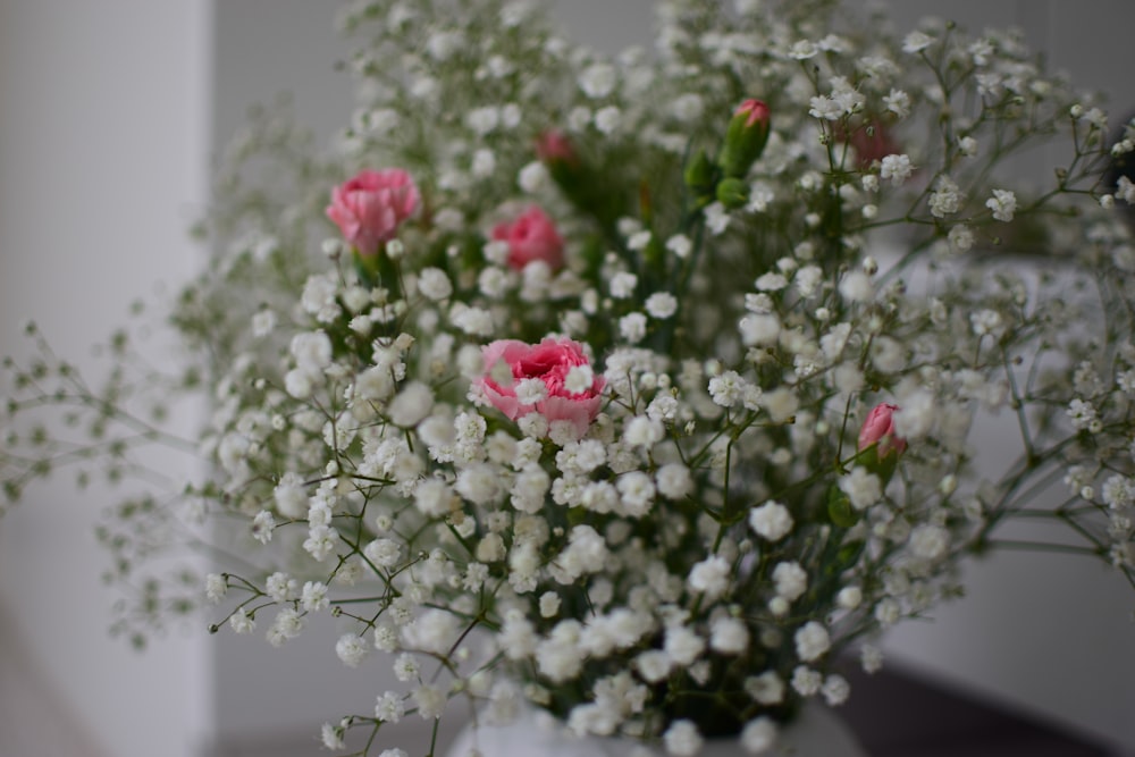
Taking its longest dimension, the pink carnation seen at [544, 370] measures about 0.04 metres.
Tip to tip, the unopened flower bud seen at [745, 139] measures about 0.03 metres.
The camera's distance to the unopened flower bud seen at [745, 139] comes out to 0.55 metres.
